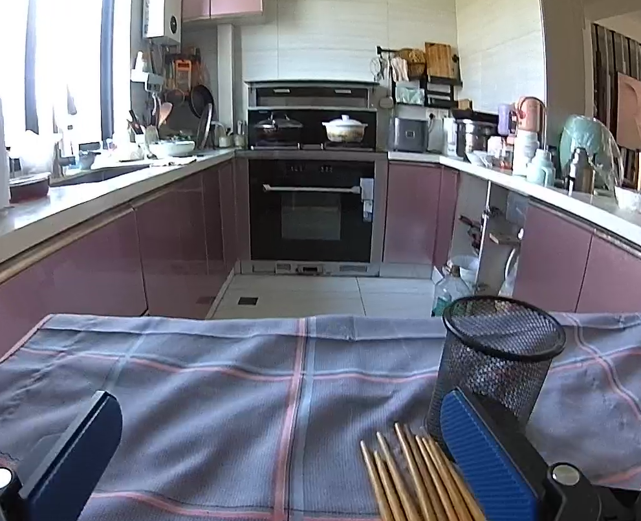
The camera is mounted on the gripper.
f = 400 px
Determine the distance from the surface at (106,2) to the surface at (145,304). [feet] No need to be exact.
It comes to 6 feet.
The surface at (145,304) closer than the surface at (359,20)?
yes
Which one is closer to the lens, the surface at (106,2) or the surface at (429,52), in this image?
Should be the surface at (106,2).
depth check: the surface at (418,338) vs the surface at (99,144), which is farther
The surface at (99,144) is the more distant one.
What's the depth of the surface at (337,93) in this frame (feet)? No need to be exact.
It's 9 feet away.
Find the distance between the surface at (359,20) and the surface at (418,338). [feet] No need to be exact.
Just about 9 feet.
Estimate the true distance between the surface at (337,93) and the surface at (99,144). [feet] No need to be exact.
About 5 feet.
